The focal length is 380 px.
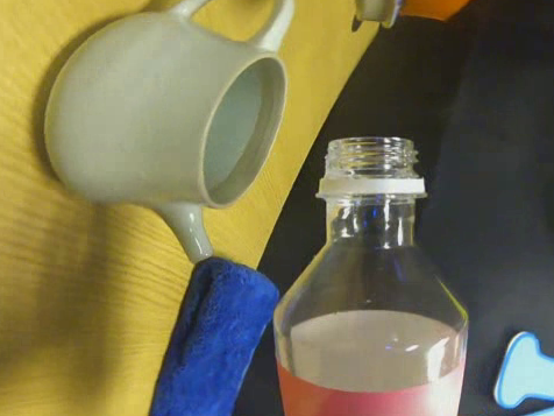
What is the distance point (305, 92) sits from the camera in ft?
1.29

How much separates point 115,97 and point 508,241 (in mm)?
519

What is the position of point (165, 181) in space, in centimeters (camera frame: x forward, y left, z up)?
(10.8, 3.4, 1.0)

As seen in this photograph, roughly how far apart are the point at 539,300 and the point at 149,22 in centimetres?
55.3

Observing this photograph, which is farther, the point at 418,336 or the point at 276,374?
the point at 276,374

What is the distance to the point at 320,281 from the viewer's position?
9.5cm

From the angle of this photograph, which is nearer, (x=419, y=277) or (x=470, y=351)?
(x=419, y=277)

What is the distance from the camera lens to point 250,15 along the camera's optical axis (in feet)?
0.72

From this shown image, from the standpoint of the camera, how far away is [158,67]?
101mm

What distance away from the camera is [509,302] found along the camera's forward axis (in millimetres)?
415

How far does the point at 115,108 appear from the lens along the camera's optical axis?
10.1 cm

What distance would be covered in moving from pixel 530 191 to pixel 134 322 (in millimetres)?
549

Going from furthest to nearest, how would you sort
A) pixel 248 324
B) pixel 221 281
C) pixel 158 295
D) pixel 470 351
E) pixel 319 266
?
pixel 470 351 → pixel 248 324 → pixel 221 281 → pixel 158 295 → pixel 319 266

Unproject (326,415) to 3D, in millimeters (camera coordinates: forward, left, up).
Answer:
(80, -10, -59)

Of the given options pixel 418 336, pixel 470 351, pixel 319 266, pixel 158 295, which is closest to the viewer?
pixel 418 336

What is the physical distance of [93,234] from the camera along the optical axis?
0.17 meters

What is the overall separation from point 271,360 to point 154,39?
437 millimetres

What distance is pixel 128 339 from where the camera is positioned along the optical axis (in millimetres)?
213

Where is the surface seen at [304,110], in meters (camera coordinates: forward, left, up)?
(0.419, -0.027, 0.130)

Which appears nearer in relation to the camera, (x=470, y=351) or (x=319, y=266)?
(x=319, y=266)

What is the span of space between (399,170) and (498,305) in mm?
446

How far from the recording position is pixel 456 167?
50.3 centimetres

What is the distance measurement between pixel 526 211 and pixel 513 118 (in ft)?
0.58
